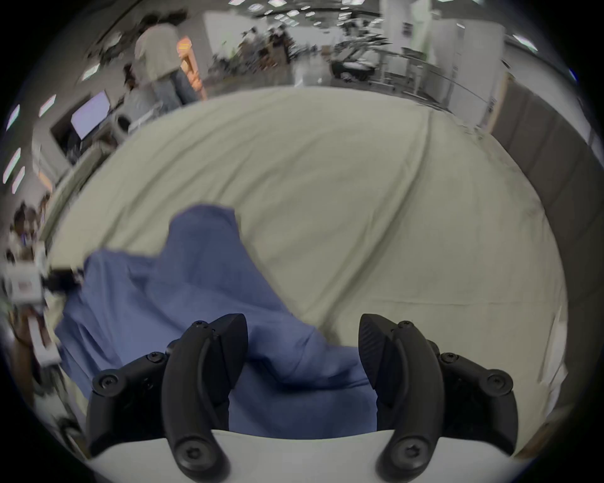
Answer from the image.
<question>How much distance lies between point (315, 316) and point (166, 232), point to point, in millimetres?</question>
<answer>199</answer>
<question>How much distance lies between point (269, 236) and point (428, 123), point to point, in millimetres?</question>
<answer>513</answer>
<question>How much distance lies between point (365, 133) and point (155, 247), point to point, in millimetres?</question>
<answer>369</answer>
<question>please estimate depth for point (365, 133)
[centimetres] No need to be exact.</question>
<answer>27</answer>
